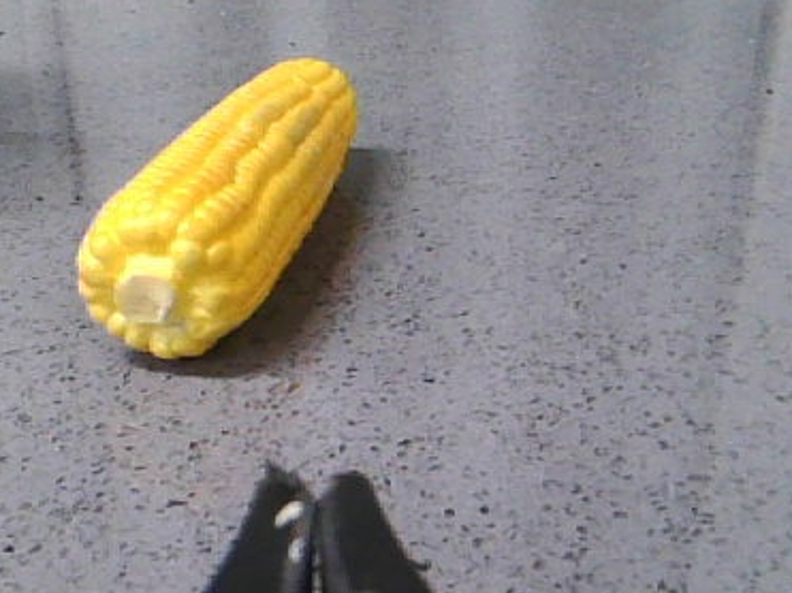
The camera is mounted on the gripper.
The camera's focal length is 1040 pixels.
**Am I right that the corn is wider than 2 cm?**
yes

